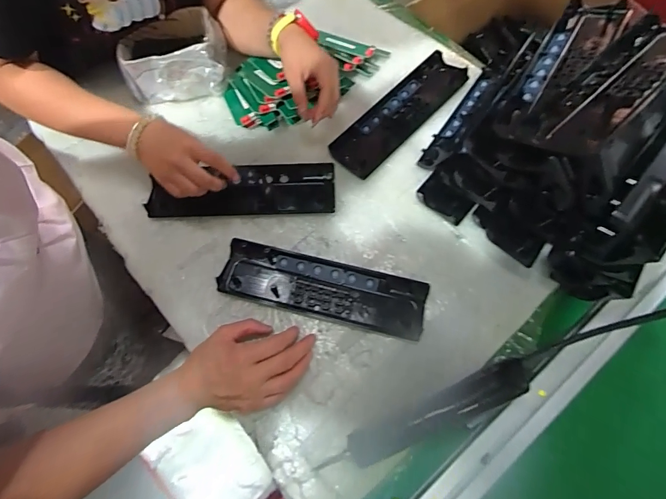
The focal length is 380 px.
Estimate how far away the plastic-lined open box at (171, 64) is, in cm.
55.7
